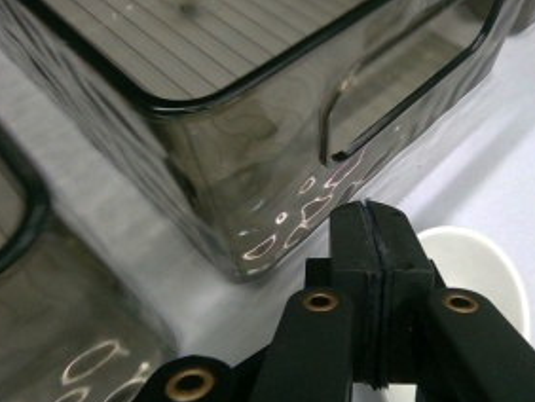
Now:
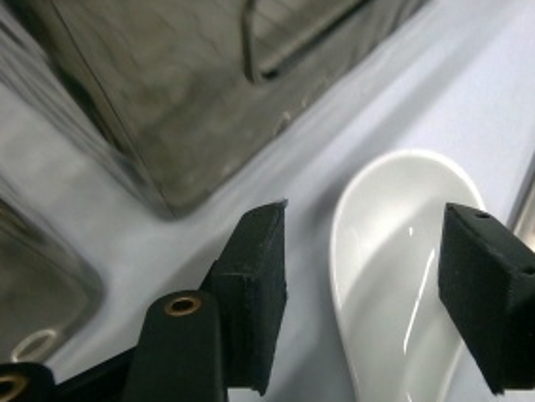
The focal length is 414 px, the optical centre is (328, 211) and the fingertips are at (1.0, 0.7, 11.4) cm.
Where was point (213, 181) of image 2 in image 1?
[280, 249]
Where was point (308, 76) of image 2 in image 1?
[371, 154]
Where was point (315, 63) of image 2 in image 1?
[379, 142]
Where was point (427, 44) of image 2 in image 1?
[482, 118]
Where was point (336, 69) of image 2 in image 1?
[396, 145]
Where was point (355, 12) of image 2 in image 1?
[420, 97]
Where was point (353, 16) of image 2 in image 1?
[418, 100]
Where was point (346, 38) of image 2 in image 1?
[408, 118]
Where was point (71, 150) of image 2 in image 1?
[154, 214]
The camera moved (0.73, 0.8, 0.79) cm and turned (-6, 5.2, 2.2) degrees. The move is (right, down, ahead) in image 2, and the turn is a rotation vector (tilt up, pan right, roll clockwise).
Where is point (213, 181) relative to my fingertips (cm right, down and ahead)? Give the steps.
In image 1: (280, 249)
Lens distortion: small
Corrected for the turn = (280, 249) rotated by (6, -5.2, -2.2) degrees = (242, 208)
Disparity in x = 242 - 213 = 29 px
Pixels from centre = 242 - 328 = -86 px
Depth = (focal length * move right - pixels from centre * move ahead) / disparity = (414 * 0.73 - (-86) * 0.79) / 29 = (302.22 - (-67.94)) / 29 = 370.16 / 29 = 12.8 cm
Right of the camera = (x - centre x) * depth / focal length = (213 - 328) * 12.8 / 414 = -3.6 cm
Down from the camera = (y - centre y) * depth / focal length = (181 - 211) * 12.8 / 414 = -0.9 cm
From the fingertips = (right, down, depth) - fingertips = (-3.6, -0.9, 12.8) - (1.0, 0.7, 11.4) = (-4.6, -1.6, 1.4) cm
Between the fingers? no
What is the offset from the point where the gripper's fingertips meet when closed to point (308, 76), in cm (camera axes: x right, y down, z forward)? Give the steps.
In image 1: (371, 154)
Lens distortion: small
Corrected for the turn = (371, 154) rotated by (6, -5.2, -2.2) degrees = (331, 108)
Disparity in y = 108 - 76 = 32 px
Pixels from centre = 108 - 211 = -103 px
Depth = (focal length * move down - pixels from centre * move ahead) / disparity = (414 * 0.8 - (-103) * 0.79) / 32 = (331.2 - (-81.37)) / 32 = 412.57 / 32 = 12.9 cm
Right of the camera = (x - centre x) * depth / focal length = (308 - 328) * 12.9 / 414 = -0.6 cm
Down from the camera = (y - centre y) * depth / focal length = (76 - 211) * 12.9 / 414 = -4.2 cm
From the fingertips = (right, down, depth) - fingertips = (-0.6, -4.2, 12.9) - (1.0, 0.7, 11.4) = (-1.6, -4.9, 1.5) cm
Between the fingers? no
